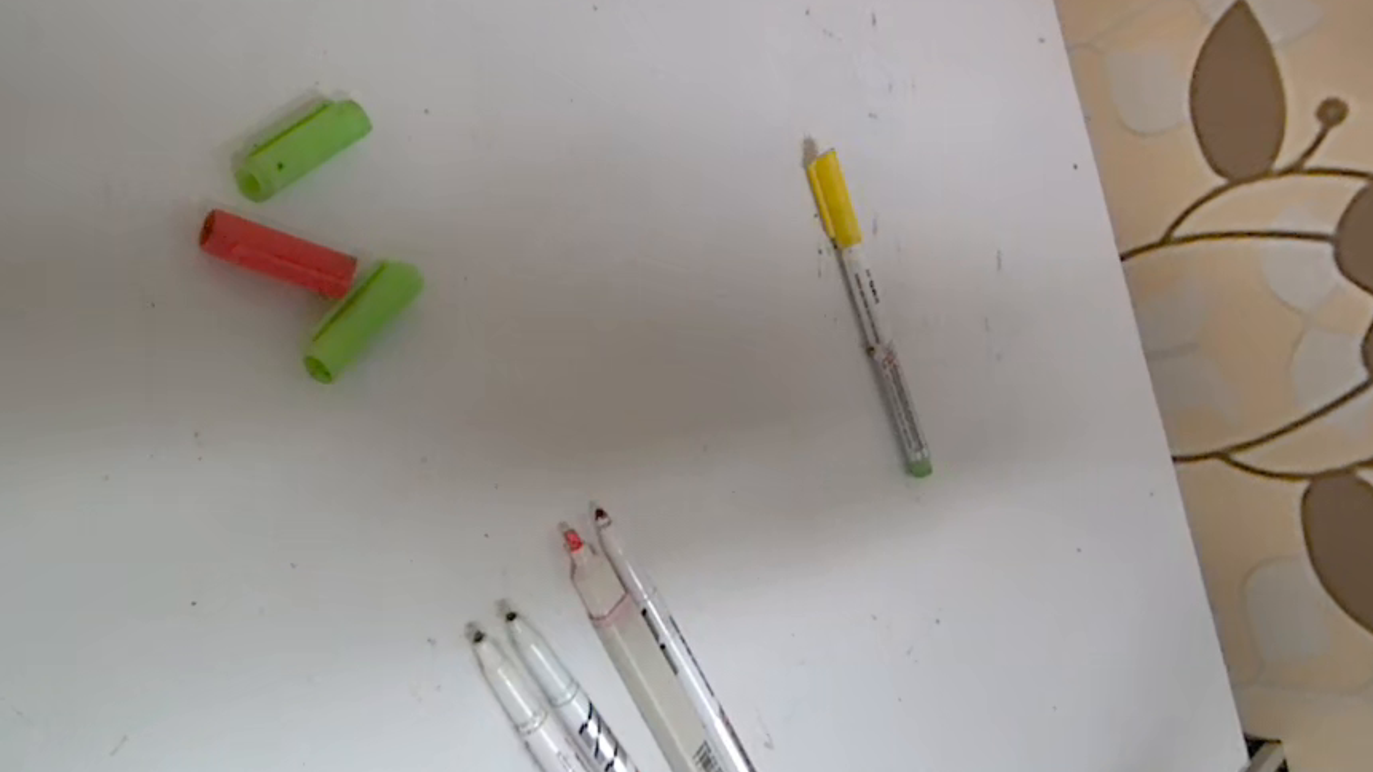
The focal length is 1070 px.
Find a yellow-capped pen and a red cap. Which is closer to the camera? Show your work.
Yellow-capped pen: at (823, 157), depth ≈ 46.0 cm
Red cap: at (239, 243), depth ≈ 27.4 cm
Depths: 27.4 < 46.0
Closer to the camera: red cap
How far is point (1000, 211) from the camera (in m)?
0.581
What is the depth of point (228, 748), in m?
0.251
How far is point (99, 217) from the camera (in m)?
0.258
